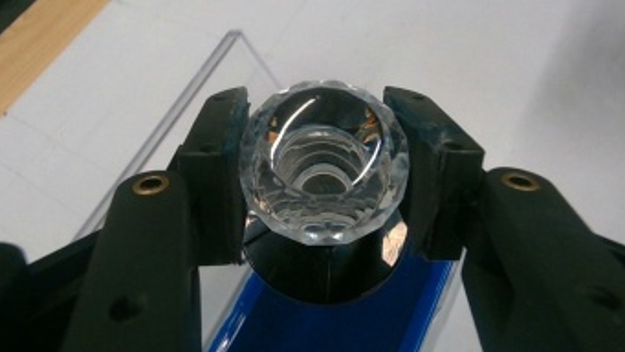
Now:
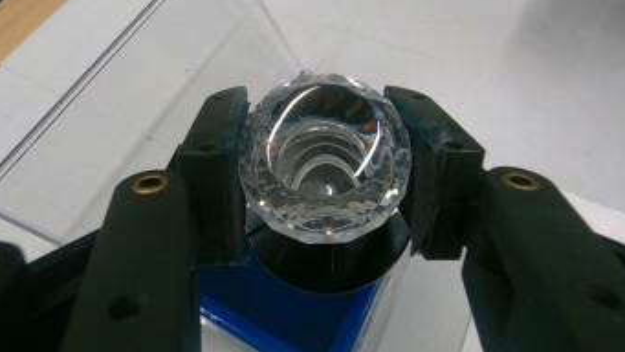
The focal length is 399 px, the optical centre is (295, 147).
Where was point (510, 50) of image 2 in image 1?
[533, 120]
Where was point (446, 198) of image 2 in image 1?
on the gripper
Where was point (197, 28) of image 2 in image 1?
hidden
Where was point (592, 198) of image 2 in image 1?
hidden
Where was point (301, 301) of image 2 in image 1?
out of view
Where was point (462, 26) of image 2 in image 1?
[484, 90]
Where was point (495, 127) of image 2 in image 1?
hidden
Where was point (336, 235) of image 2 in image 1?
moved
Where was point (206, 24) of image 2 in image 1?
hidden
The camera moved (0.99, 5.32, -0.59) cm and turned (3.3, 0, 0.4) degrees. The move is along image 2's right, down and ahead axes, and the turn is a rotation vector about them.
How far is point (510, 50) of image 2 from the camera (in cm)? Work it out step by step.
In image 1: (533, 120)
Lens distortion: small
Without the rotation = (533, 120) rotated by (-3.3, 0, -0.4) degrees = (532, 141)
Disparity in y = 141 − 50 = 91 px
Pixels from centre = 141 − 147 = -6 px
Depth = (focal length × move down − pixels from centre × move ahead) ÷ disparity = (399 × 5.32 − (-6) × (-0.59)) ÷ 91 = (2122.68 − 3.54) ÷ 91 = 2119.14 ÷ 91 = 23.3 cm
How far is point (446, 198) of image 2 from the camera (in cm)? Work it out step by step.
In image 1: it moves with the camera, so can't triangulate
Depth by eye ≈ 8.4 cm
